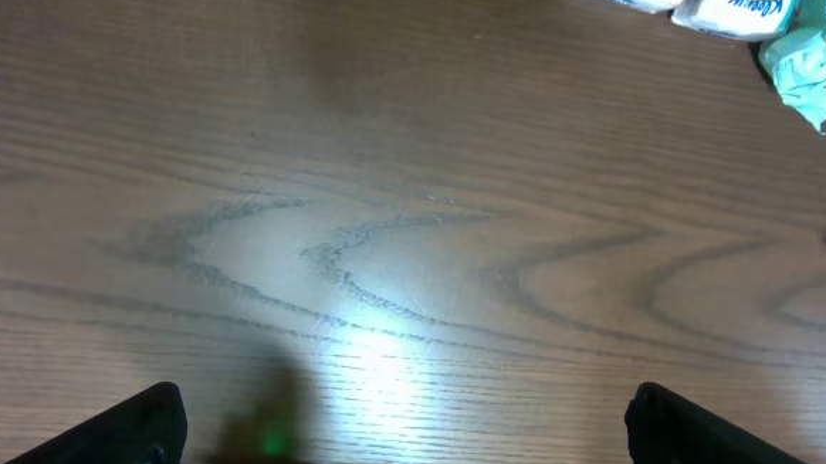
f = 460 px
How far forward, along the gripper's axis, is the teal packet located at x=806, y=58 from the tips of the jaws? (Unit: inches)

7.7

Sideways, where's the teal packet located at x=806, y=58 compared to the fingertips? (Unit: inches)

right 8.6

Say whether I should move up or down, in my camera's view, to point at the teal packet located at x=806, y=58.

up

